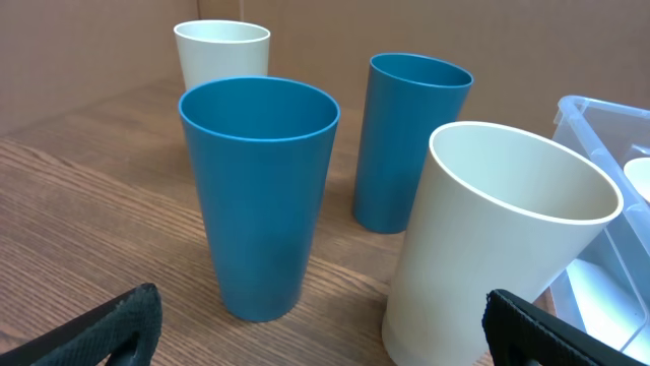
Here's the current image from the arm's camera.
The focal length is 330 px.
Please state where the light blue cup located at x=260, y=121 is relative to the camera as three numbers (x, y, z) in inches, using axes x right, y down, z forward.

[-1.9, -1.8, 9.4]

